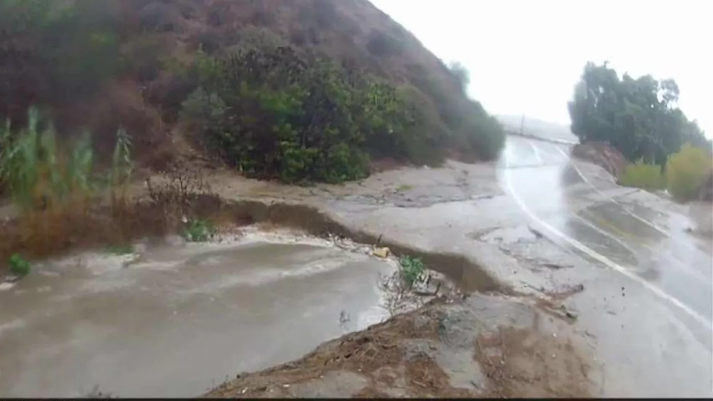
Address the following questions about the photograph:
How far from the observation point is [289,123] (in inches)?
507

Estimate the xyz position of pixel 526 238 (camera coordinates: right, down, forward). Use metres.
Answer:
(2.67, 0.60, 9.41)

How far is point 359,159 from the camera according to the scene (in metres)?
14.1

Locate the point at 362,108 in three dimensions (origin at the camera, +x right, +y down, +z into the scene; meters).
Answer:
(0.16, -2.31, 15.04)

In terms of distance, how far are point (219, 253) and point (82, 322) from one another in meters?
2.62

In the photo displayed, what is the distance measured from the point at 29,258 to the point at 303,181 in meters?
6.06

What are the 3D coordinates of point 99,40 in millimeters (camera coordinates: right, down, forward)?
(-5507, -3426, 12883)

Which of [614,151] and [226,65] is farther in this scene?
[614,151]

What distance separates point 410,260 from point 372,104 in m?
8.60

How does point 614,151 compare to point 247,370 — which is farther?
point 614,151

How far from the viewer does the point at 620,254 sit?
28.3 ft

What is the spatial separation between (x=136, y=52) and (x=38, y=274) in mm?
8713

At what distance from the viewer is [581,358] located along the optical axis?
4.84 m

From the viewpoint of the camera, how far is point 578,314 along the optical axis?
6117mm

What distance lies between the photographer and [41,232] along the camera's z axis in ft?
24.8

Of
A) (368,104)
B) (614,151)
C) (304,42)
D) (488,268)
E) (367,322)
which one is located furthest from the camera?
(614,151)

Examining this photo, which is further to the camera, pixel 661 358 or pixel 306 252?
pixel 306 252

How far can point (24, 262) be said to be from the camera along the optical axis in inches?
281

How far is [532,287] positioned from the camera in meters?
7.04

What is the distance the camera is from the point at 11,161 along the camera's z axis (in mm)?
8023

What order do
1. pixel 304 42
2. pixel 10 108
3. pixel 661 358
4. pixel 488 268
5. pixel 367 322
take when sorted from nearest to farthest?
pixel 661 358
pixel 367 322
pixel 488 268
pixel 10 108
pixel 304 42

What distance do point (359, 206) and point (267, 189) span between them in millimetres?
1890

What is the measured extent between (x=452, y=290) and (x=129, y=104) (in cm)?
860
